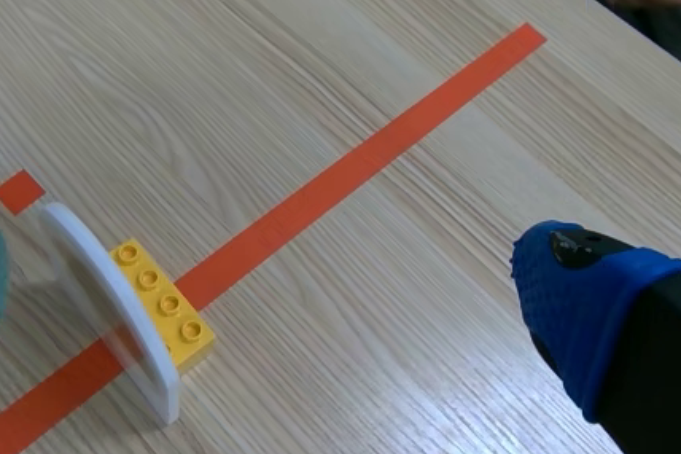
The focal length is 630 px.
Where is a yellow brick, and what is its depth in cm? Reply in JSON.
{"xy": [186, 336], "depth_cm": 27.5}
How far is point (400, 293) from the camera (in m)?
0.323
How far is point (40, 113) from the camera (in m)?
0.349
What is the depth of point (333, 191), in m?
0.347
